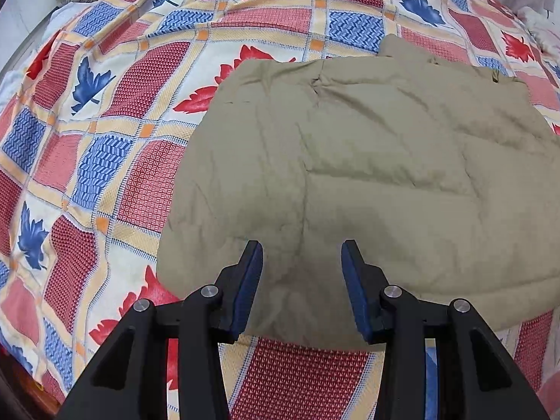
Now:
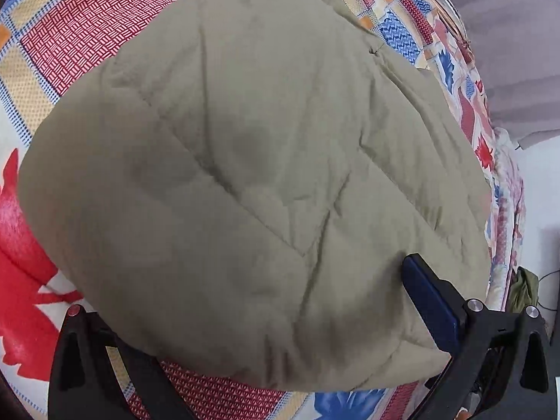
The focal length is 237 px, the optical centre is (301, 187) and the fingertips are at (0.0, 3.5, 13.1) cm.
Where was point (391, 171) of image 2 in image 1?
[340, 172]
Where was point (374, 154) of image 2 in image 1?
[320, 170]
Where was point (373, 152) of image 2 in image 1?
[319, 169]
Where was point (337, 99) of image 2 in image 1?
[277, 160]
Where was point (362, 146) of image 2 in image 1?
[310, 170]
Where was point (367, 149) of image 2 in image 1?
[314, 170]
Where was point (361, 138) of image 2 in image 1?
[306, 167]
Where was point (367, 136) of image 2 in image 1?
[310, 163]
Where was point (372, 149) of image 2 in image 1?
[317, 169]
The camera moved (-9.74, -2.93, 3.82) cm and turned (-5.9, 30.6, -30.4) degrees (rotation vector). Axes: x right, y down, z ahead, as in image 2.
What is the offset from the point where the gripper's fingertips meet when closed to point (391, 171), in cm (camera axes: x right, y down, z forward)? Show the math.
In image 1: (340, 172)
Lens distortion: small
Corrected for the turn = (340, 172) rotated by (5.9, -30.6, 30.4) degrees = (224, 135)
Disparity in x = 224 - 391 = -167 px
Pixels from centre = 224 - 301 = -77 px
Depth = (focal length * move right - pixels from centre * move ahead) / disparity = (237 * (-9.74) - (-77) * 3.82) / (-167) = (-2308.38 - (-294.14)) / (-167) = -2014.24 / (-167) = 12.1 cm
Right of the camera: about 4.8 cm
Down from the camera: about -0.9 cm
From the fingertips = (right, down, depth) - fingertips = (4.8, -0.9, 12.1) - (0.0, 3.5, 13.1) = (4.8, -4.4, -1.0) cm
Between the fingers? no
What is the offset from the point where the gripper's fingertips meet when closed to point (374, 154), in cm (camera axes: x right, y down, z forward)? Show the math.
In image 1: (320, 170)
Lens distortion: small
Corrected for the turn = (320, 170) rotated by (5.9, -30.6, 30.4) degrees = (206, 120)
Disparity in x = 206 - 374 = -168 px
Pixels from centre = 206 - 301 = -95 px
Depth = (focal length * move right - pixels from centre * move ahead) / disparity = (237 * (-9.74) - (-95) * 3.82) / (-168) = (-2308.38 - (-362.9)) / (-168) = -1945.48 / (-168) = 11.6 cm
Right of the camera: about 3.7 cm
Down from the camera: about -1.7 cm
From the fingertips = (right, down, depth) - fingertips = (3.7, -1.7, 11.6) - (0.0, 3.5, 13.1) = (3.7, -5.2, -1.5) cm
Between the fingers? no
